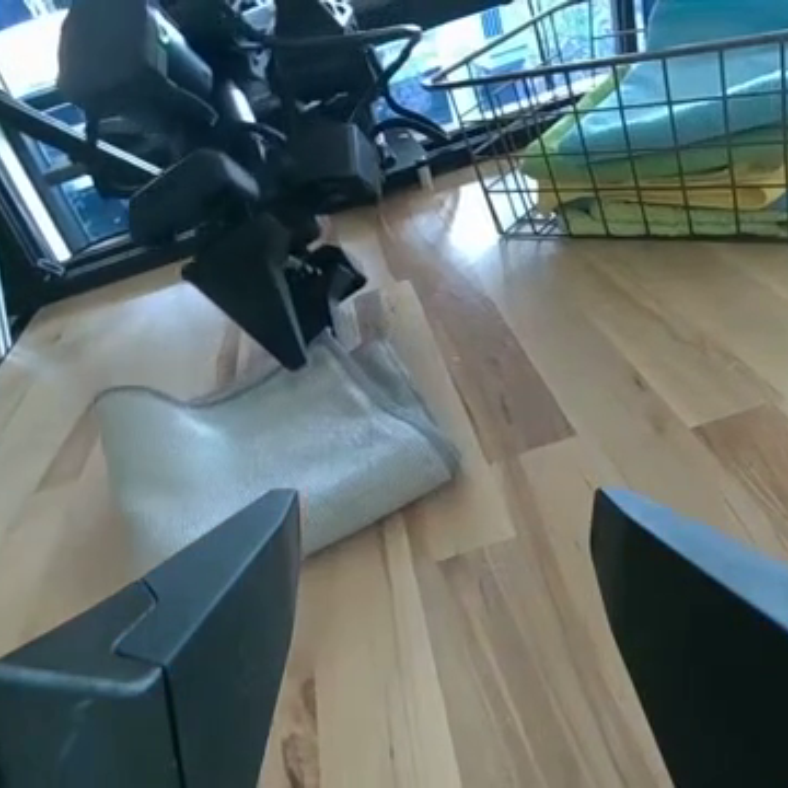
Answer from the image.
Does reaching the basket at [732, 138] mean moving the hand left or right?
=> Right.
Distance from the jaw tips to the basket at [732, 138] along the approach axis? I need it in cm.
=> ~34.4 centimeters.
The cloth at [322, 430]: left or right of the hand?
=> Left.
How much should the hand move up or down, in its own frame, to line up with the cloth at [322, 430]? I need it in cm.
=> Down by 8.9 centimeters.
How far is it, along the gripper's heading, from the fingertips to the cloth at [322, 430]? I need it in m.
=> ~0.246 meters.
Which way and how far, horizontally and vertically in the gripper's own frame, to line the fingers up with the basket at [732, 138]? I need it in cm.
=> Right by 18.8 centimeters, up by 5.3 centimeters.
